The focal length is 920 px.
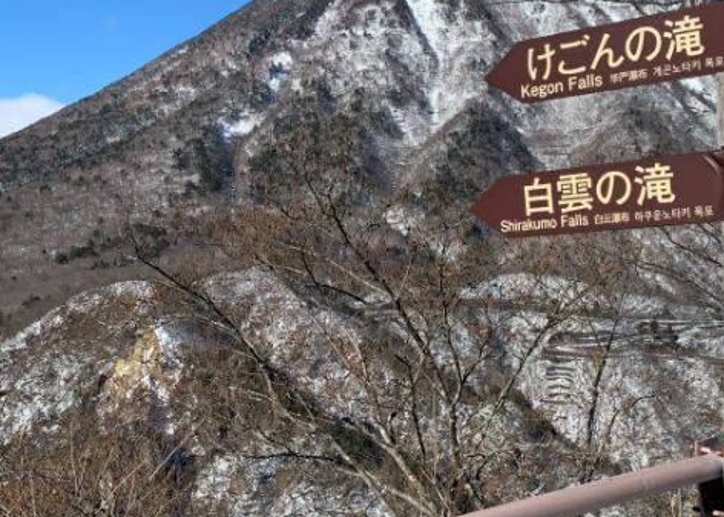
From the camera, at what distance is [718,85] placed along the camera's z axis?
2503 mm

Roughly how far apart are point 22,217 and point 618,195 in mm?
51257

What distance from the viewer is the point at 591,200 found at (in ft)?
8.44

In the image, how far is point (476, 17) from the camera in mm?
69599

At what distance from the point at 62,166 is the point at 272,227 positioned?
50970 mm

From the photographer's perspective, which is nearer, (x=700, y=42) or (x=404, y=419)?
(x=700, y=42)

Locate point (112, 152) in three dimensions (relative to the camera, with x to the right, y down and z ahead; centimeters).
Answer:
(-1580, -672, 5870)

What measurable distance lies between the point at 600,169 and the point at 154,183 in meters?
53.2

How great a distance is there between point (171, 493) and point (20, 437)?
381 cm

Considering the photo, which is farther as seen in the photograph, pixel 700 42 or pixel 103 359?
pixel 103 359

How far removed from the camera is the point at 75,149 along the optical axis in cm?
6147

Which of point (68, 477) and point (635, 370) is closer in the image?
point (68, 477)

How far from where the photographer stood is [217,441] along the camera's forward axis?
15.2m

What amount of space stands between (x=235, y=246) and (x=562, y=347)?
53.6 feet

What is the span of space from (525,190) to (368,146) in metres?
54.3

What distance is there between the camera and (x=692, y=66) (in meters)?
2.48

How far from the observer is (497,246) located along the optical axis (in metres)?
16.2

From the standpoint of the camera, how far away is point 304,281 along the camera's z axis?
11.1 meters

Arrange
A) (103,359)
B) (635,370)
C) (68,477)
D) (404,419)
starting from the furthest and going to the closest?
(635,370)
(103,359)
(404,419)
(68,477)

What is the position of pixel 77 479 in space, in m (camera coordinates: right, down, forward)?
(-2.85, 2.21, 9.34)

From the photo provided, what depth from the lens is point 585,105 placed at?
61.1 metres

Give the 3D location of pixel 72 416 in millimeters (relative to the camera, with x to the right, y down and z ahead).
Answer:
(-4410, 2409, 14198)

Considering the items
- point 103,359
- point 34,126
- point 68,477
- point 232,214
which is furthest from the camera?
point 34,126
